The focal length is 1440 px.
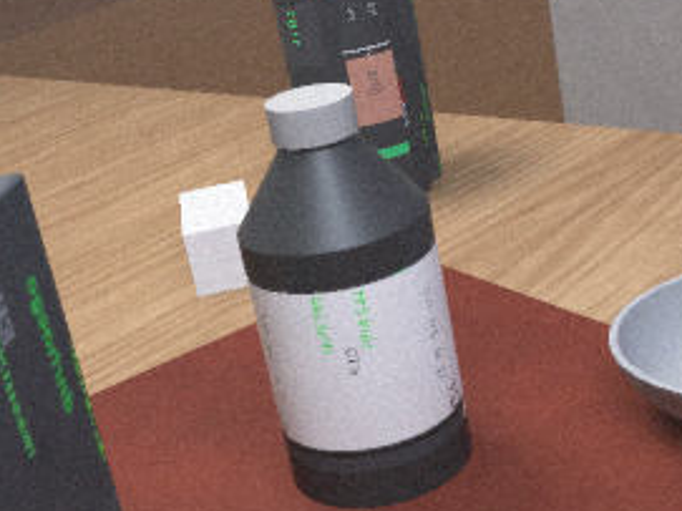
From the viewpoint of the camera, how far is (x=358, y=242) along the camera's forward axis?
46.9 centimetres

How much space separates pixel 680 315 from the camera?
55.8 cm

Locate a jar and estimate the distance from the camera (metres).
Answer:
(356, 28), 0.743 metres

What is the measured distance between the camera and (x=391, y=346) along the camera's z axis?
19.05 inches

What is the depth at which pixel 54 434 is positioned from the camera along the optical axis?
345mm

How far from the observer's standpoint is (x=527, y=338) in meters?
0.605

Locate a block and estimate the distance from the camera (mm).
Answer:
(215, 235), 709 mm

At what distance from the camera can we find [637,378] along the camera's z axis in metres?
0.494

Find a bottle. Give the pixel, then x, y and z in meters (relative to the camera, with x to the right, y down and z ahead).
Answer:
(351,310), at (0.004, 0.018, 0.476)

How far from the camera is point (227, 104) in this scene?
1.051m

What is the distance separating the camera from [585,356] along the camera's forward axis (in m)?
0.580
